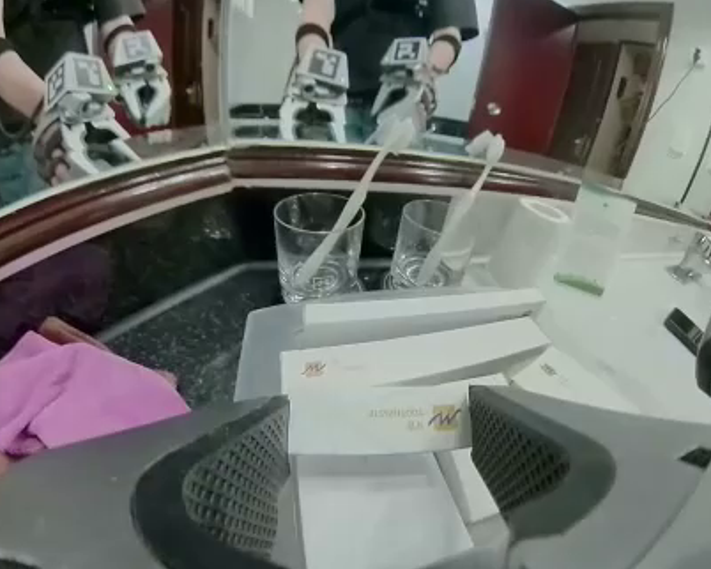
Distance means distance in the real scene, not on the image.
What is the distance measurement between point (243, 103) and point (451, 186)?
4.961ft

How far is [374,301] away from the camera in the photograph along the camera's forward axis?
173mm

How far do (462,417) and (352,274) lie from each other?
0.550 ft

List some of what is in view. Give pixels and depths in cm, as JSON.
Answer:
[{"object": "printed logo", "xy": [444, 417], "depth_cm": 11.7}]

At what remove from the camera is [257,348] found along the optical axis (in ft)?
0.568

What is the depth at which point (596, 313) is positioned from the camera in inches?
10.88

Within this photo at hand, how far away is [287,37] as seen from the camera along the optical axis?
1.038 m

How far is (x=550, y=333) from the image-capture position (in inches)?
9.80

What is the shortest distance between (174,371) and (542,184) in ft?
1.428

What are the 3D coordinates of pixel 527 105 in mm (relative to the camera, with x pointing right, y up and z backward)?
(1168, 1216, -1368)

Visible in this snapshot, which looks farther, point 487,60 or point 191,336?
point 487,60

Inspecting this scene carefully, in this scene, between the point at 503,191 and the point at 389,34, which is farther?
the point at 389,34

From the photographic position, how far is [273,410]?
104 millimetres

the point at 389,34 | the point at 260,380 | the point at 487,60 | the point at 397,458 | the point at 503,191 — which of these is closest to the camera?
the point at 397,458

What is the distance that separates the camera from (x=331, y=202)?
23.8cm

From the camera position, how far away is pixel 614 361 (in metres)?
0.217

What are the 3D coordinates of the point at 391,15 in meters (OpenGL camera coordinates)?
(0.095, 0.809, -0.569)

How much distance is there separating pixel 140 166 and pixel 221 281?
0.452ft
